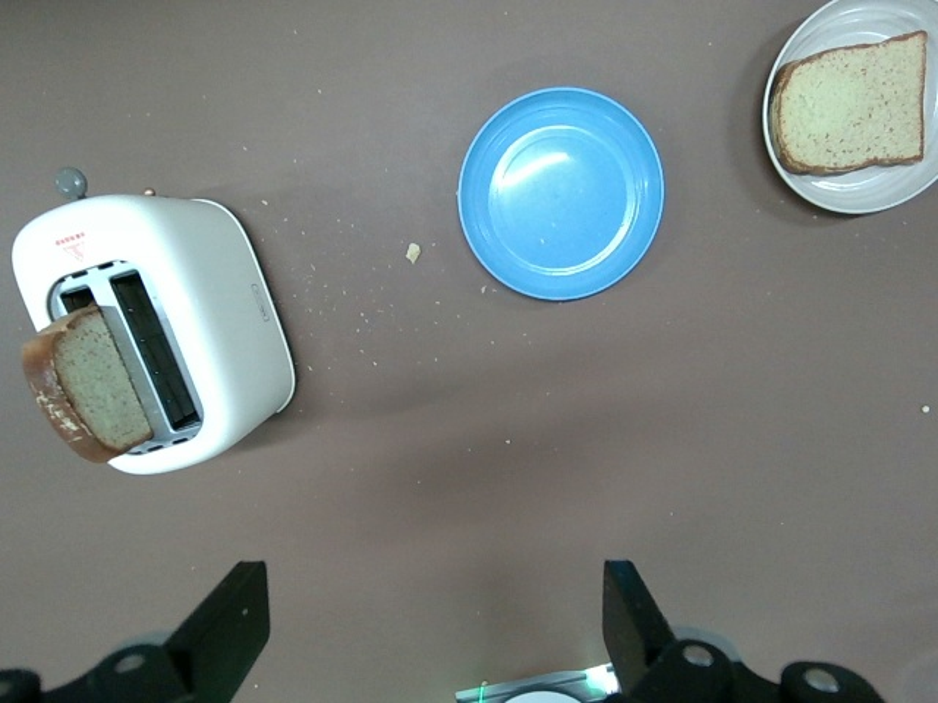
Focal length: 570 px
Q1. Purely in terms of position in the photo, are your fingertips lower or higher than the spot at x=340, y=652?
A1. higher

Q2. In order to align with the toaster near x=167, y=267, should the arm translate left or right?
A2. left

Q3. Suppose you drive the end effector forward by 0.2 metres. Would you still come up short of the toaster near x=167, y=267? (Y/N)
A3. Y

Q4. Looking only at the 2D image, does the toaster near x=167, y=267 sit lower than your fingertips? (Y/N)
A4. N

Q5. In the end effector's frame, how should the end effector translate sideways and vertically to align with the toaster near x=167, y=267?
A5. left 0.224 metres, up 0.107 metres

